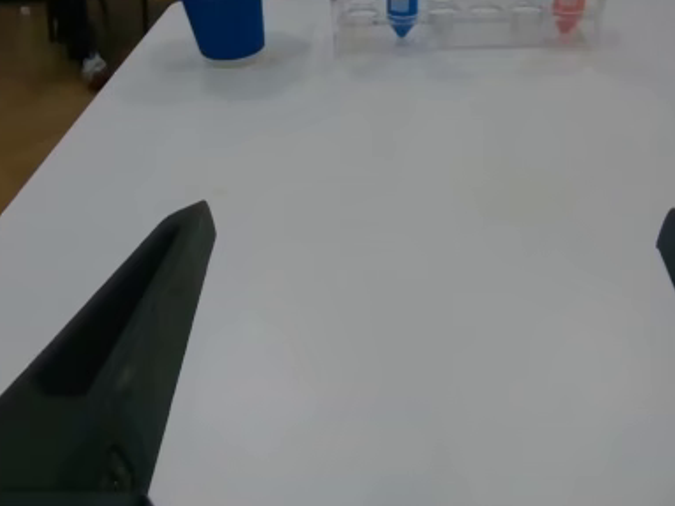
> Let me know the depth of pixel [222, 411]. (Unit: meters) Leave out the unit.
0.259
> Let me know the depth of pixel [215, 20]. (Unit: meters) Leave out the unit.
0.479
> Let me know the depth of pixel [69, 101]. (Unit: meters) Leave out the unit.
2.070
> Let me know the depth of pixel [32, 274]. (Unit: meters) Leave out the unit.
0.336
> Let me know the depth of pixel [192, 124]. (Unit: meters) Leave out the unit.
0.443
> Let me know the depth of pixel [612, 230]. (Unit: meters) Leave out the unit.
0.320
